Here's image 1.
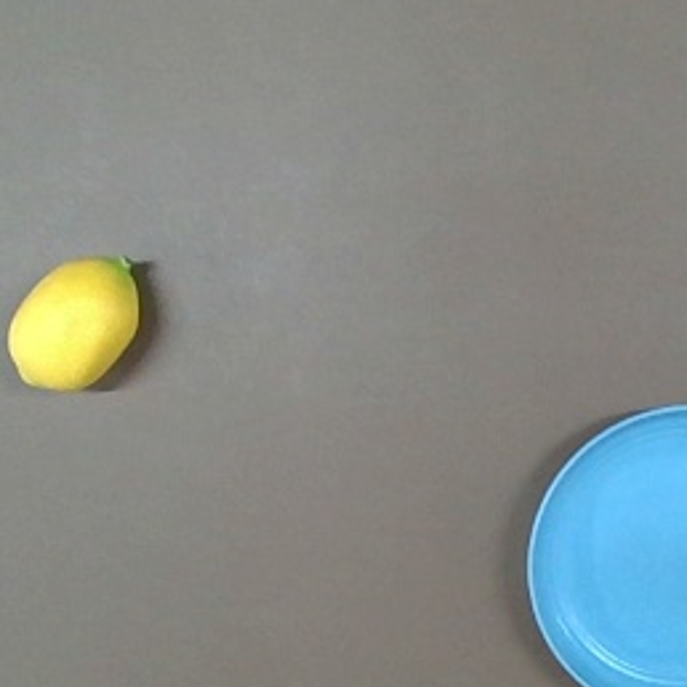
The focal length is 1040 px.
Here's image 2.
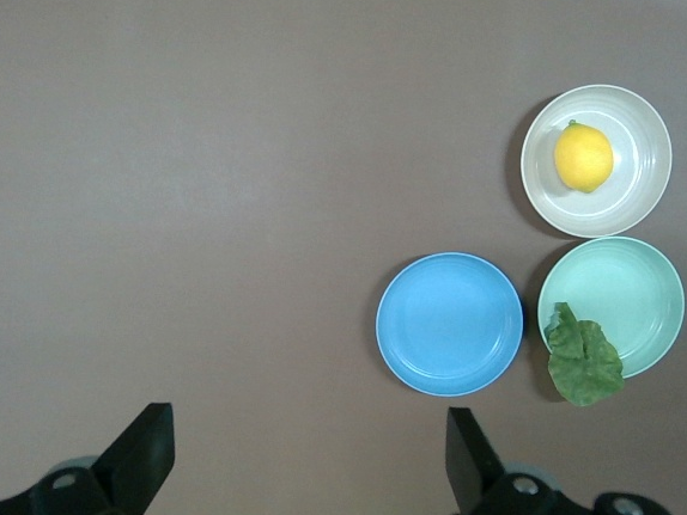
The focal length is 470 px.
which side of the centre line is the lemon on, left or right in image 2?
Right
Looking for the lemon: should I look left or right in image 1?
Left
